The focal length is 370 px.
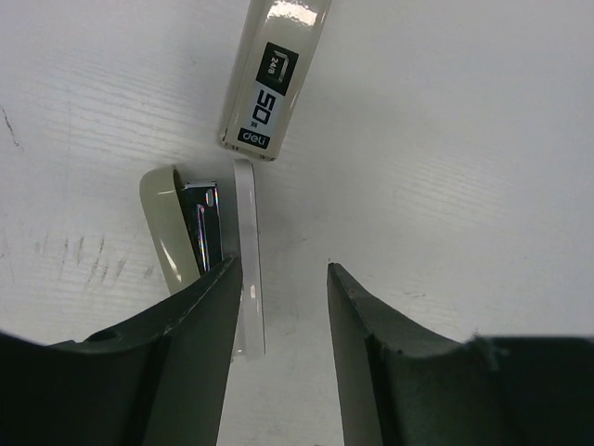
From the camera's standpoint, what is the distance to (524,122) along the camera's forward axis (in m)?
0.214

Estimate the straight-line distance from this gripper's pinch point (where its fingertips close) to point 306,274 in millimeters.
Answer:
64

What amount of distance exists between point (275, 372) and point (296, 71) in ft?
0.561

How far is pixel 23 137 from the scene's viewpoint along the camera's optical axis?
165mm

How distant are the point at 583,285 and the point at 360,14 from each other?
24.0 centimetres

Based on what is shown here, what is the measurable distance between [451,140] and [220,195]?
5.26 inches

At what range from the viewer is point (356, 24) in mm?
181

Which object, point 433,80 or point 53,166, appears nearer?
point 53,166

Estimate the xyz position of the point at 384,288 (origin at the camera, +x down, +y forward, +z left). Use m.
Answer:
(0.038, 0.224, -0.055)

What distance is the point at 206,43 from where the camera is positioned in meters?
0.170

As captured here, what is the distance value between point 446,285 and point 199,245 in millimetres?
158

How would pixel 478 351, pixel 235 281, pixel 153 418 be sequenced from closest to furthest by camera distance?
pixel 478 351 < pixel 153 418 < pixel 235 281

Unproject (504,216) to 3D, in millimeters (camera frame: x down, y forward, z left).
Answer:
(-7, 228, -132)

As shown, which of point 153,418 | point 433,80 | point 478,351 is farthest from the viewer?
point 433,80

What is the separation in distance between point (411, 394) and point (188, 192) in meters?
0.137

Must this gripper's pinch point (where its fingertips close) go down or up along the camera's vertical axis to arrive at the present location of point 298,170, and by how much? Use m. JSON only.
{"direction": "up", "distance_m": 0.047}

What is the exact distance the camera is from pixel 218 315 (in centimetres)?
11.2

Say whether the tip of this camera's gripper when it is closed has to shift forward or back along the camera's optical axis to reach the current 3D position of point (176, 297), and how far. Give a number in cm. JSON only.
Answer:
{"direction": "back", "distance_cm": 4.9}

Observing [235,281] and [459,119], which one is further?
[459,119]

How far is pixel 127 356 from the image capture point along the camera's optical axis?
0.054 metres

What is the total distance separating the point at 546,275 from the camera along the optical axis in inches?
9.75

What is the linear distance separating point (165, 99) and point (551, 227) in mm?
248

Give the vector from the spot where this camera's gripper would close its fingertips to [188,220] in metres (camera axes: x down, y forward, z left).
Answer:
(-0.020, 0.017, 0.043)

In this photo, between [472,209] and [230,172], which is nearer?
[230,172]

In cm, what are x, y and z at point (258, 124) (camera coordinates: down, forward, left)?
(-4.2, 15.1, 1.5)

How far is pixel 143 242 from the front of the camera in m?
0.188

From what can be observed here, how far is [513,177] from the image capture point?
0.223m
